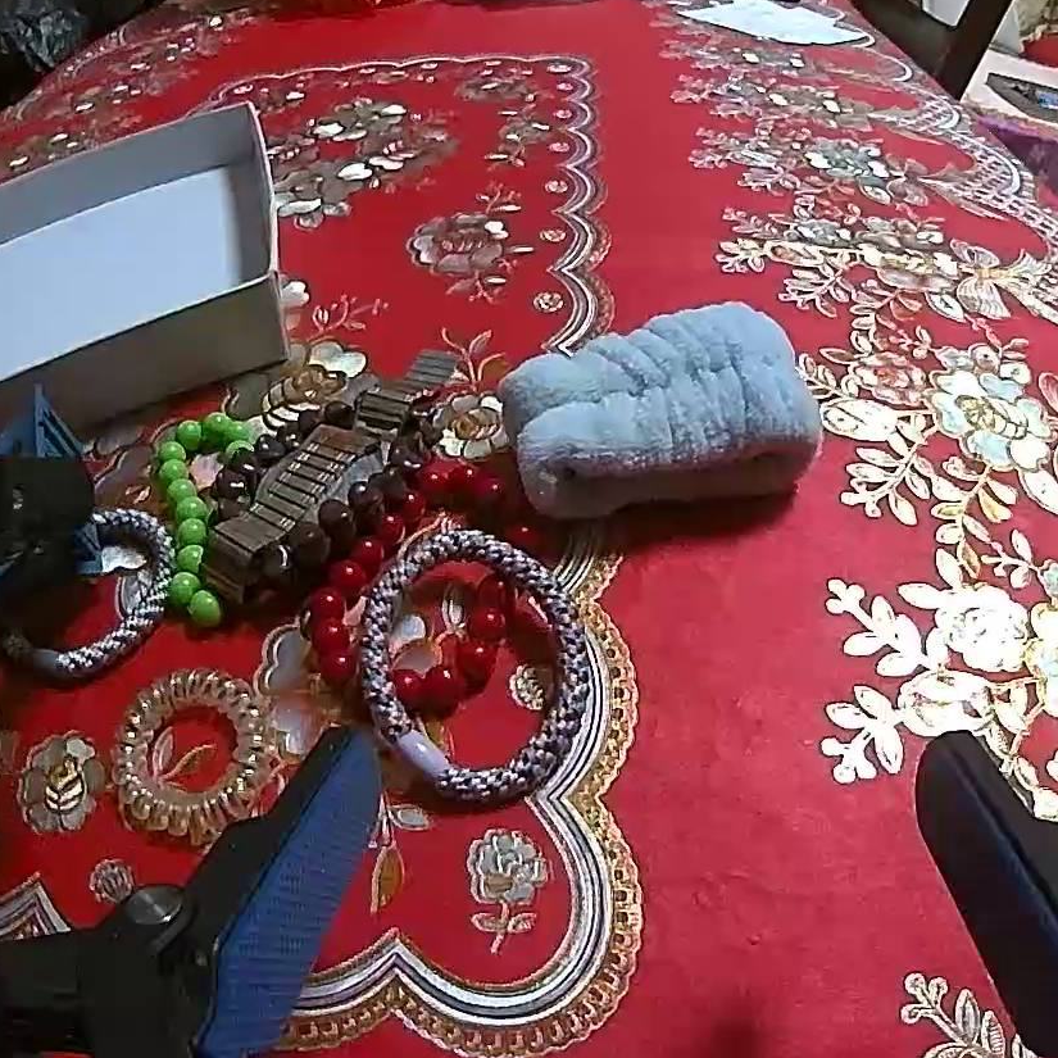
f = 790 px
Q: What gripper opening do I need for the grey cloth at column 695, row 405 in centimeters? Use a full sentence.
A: The span of the grey cloth at column 695, row 405 from edge to edge is 4.8 centimetres.
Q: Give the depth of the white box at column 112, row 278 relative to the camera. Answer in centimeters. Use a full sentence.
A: The white box at column 112, row 278 is at a depth of 28.7 centimetres.
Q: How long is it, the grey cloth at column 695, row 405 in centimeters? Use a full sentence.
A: The longest visible dimension of the grey cloth at column 695, row 405 is 7.9 centimetres.
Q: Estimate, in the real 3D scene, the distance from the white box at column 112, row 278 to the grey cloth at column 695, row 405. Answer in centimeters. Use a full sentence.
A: The distance separating the white box at column 112, row 278 and the grey cloth at column 695, row 405 is roughly 27.7 centimetres.
